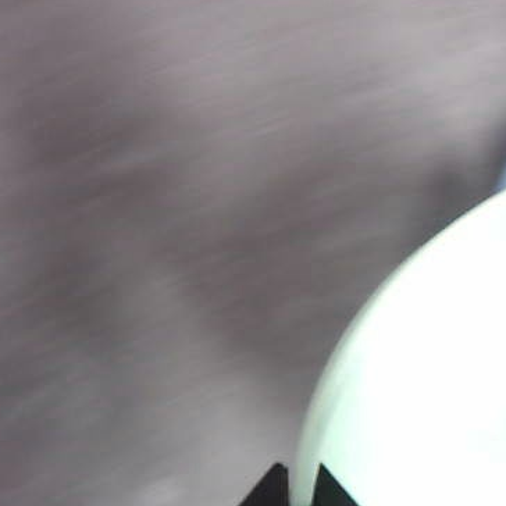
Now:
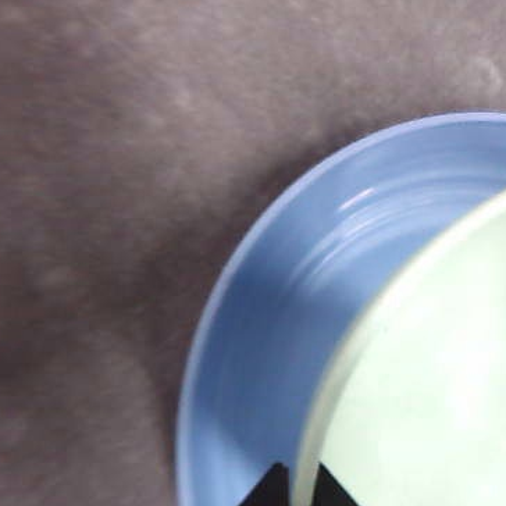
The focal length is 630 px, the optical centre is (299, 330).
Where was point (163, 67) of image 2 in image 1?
[483, 25]
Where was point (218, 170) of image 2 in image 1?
out of view
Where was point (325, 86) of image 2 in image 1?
out of view
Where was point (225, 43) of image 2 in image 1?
out of view
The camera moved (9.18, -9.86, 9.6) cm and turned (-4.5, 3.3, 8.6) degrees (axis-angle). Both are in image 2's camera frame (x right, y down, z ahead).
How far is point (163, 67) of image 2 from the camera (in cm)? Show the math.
In image 1: (483, 25)
Lens distortion: small
Corrected for the turn = (483, 25) rotated by (4.5, -3.3, -8.6) degrees = (399, -56)
Disparity in x = 399 − 163 = 236 px
Pixels from centre = 399 − 299 = 100 px
Depth = (focal length × move right − pixels from centre × move ahead) ÷ disparity = (630 × 9.18 − 100 × 9.6) ÷ 236 = (5783.4 − 960) ÷ 236 = 4823.4 ÷ 236 = 20.4 cm
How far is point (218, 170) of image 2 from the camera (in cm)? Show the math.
In image 1: out of view, so can't triangulate
Depth ≈ 20.6 cm
